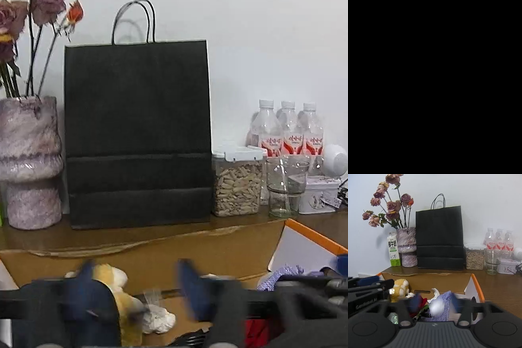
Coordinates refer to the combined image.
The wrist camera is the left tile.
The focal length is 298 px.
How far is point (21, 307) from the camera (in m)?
0.087
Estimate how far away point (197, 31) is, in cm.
56.0
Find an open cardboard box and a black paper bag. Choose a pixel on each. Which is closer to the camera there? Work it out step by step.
Open cardboard box: at (139, 256), depth ≈ 29.7 cm
Black paper bag: at (137, 132), depth ≈ 50.1 cm
Comparison: 29.7 < 50.1
Closer to the camera: open cardboard box
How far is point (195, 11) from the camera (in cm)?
54.7
